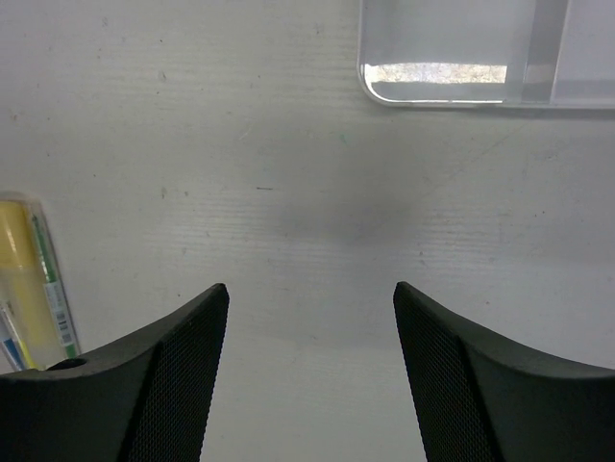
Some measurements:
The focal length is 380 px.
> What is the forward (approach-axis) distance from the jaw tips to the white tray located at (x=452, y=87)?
3.7 inches
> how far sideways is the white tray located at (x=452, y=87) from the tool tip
right 2.7 inches
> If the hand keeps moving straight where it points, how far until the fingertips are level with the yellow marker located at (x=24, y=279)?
2.1 inches
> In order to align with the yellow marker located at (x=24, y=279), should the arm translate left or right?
left
